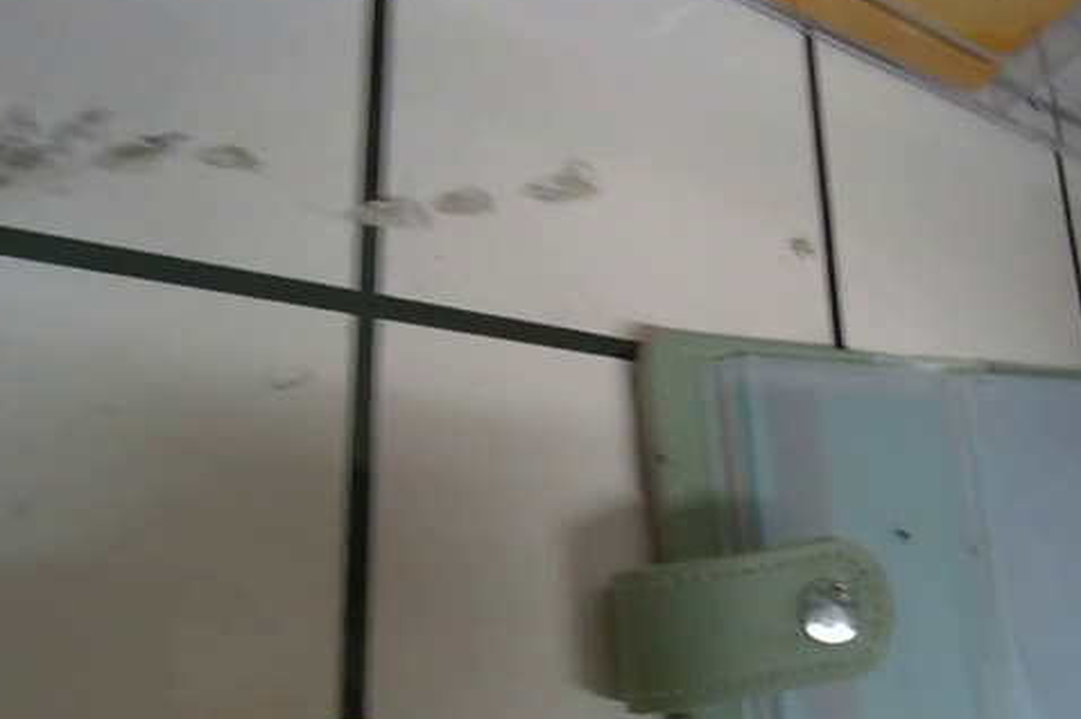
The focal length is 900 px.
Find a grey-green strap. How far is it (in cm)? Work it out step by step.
Location: (713, 629)
Edges: (613, 646), (892, 604)
Apparent size = √((892 - 613)² + (646 - 604)²) = 282 px
Real size ≈ 4.5 cm
Distance from the camera = focal length · real size / apparent size = 900 · 4.5 / 282 = 14.4 cm
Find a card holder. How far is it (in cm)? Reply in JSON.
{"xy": [910, 550], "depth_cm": 17.8}
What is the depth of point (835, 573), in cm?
14.0
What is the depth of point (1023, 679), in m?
0.189
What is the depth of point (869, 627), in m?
0.140
